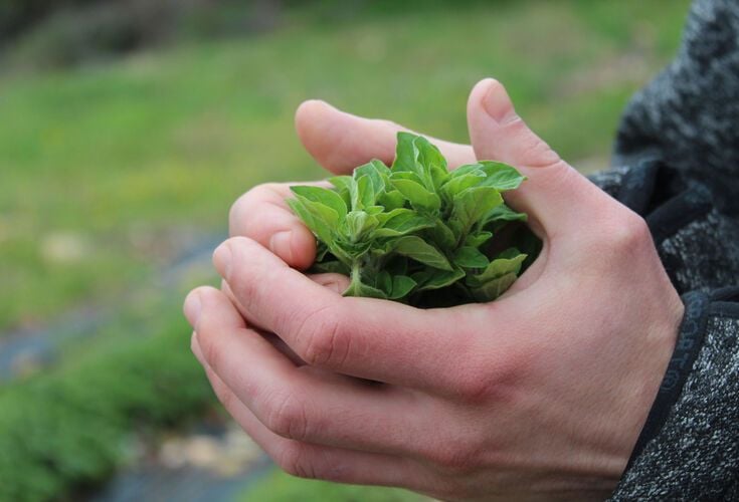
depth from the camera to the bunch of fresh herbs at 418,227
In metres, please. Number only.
0.49
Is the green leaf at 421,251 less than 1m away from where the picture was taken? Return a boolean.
True
